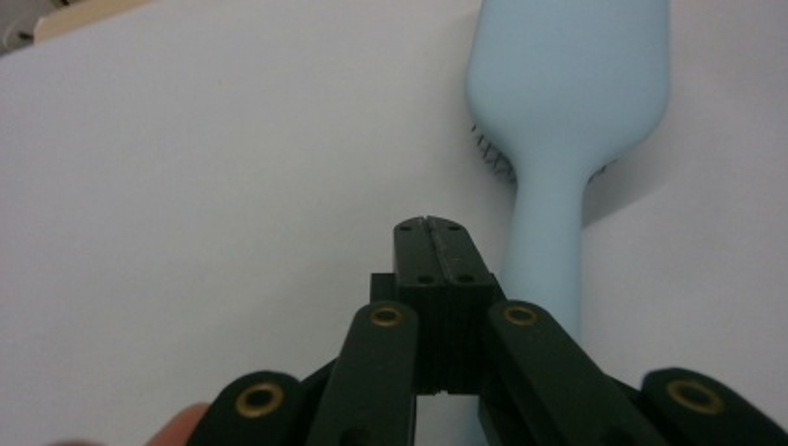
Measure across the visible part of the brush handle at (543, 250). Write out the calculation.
Real size ≈ 2.1 cm
Edges: (507, 249), (578, 252)
Apparent size = sqrt((578 - 507)^2 + (252 - 249)^2) = 71 px
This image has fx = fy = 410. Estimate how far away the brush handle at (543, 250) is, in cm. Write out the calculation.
Distance = focal length * real size / apparent size = 410 * 2.1 / 71 = 12.1 cm
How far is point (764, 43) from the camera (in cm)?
20.8
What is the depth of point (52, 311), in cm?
18.5
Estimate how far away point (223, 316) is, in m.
0.172
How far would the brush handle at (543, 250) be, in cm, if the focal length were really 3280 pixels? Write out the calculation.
Distance = focal length * real size / apparent size = 3280 * 2.1 / 71 = 97.0 cm
